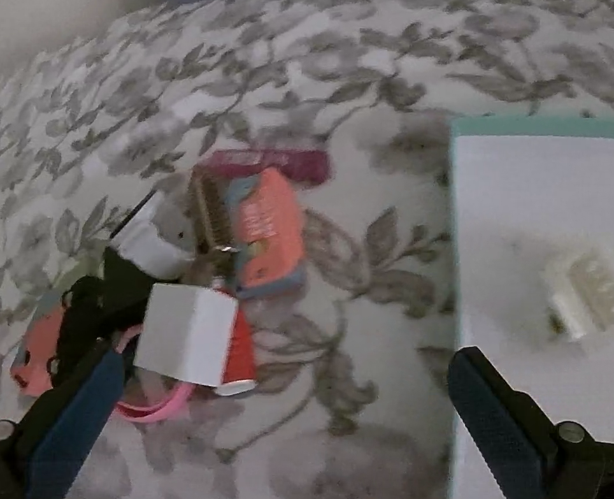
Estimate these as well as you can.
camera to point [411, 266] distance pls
19.9 cm
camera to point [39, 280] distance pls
26.0 cm
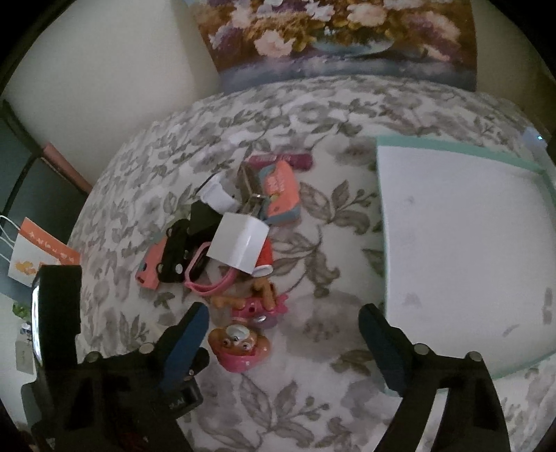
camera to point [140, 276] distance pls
21.6 cm
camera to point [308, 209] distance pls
21.1 cm
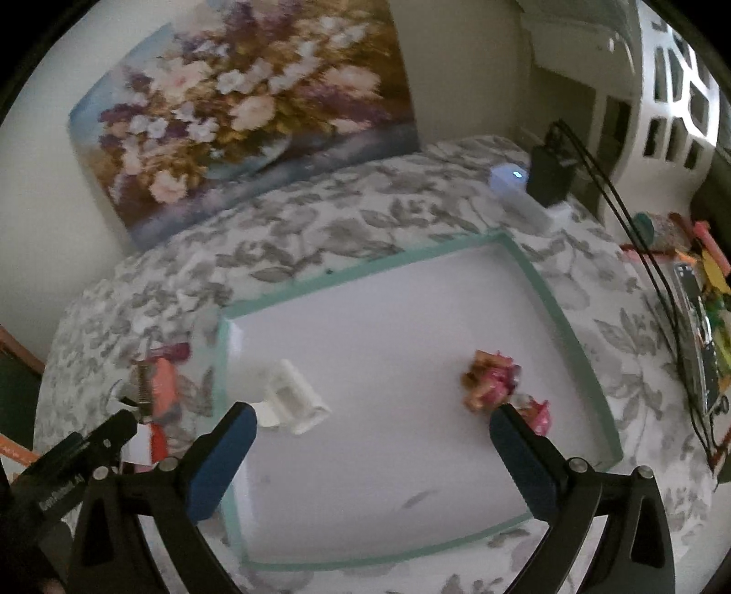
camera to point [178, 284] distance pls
34.6 cm
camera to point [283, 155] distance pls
38.3 cm
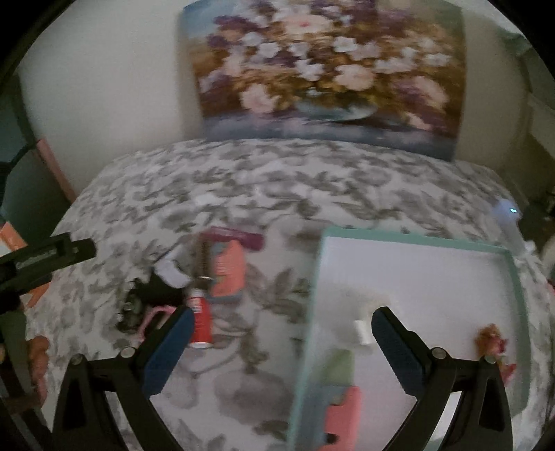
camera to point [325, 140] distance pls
40.7 cm
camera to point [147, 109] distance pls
47.2 cm
